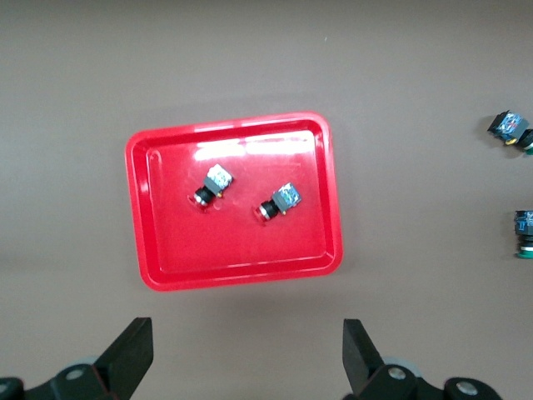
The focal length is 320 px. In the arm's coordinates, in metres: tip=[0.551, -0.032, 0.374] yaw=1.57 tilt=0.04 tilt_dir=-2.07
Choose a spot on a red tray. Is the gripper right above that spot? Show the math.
Red tray: at (149, 212)
Spot straight below the gripper: (270, 224)
Offset right in the picture ≈ -0.204 m
Offset up in the picture ≈ 0.025 m
Picture right, in the arm's axes = (cos(yaw), sin(yaw)) = (cos(1.57), sin(1.57)) = (0.001, 1.000)
Picture up, in the arm's axes = (-sin(yaw), cos(yaw)) = (-1.000, 0.001)
Move = offset right × picture right + offset up × picture up = -0.204 × (0.001, 1.000) + 0.025 × (-1.000, 0.001) = (-0.025, -0.204) m
Goal = tip + move = (0.551, -0.032) + (-0.025, -0.204) = (0.526, -0.236) m
Length of the move = √((-0.025)² + (-0.204)²) = 0.206 m
Lined up (within 0.02 m)? 0.206 ≥ 0.02, so no
